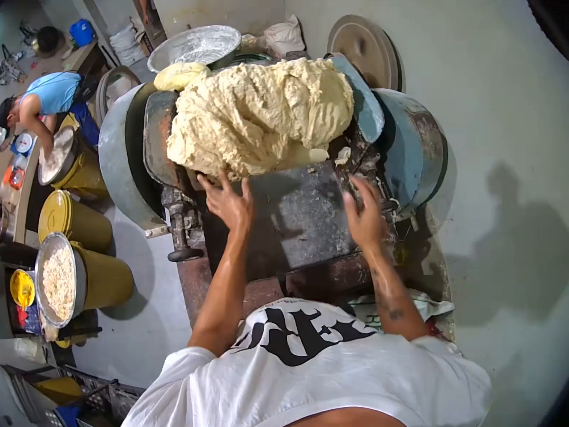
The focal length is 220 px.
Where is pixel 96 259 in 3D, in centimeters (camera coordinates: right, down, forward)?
(-114.5, 27.7, 97.8)

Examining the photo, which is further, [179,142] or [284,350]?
[179,142]

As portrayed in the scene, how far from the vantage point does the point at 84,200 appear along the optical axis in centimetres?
138.9

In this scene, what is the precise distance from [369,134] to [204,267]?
0.628 meters

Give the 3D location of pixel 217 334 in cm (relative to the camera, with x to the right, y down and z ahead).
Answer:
(-12.2, 22.7, 35.8)

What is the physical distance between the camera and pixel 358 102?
0.566 meters

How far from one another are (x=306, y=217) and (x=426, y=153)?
2.188ft

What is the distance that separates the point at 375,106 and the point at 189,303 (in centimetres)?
80.6

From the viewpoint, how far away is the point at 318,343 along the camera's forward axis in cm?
25.1

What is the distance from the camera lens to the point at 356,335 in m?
0.252

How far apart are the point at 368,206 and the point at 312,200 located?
2.211 ft

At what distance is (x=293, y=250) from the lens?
1.050 meters

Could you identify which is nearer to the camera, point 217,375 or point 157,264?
point 217,375

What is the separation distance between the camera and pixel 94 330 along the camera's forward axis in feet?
4.126

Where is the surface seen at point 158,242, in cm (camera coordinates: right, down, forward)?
(-89.3, 20.6, 138.7)

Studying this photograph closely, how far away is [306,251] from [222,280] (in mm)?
675

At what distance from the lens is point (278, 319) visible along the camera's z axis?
0.306 m

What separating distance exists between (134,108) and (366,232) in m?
0.731

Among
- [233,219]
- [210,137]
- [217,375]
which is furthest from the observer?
[233,219]

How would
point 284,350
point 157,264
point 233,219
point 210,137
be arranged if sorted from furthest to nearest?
point 157,264 > point 233,219 > point 210,137 > point 284,350

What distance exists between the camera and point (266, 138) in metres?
0.513

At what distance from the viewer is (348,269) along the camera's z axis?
0.693m
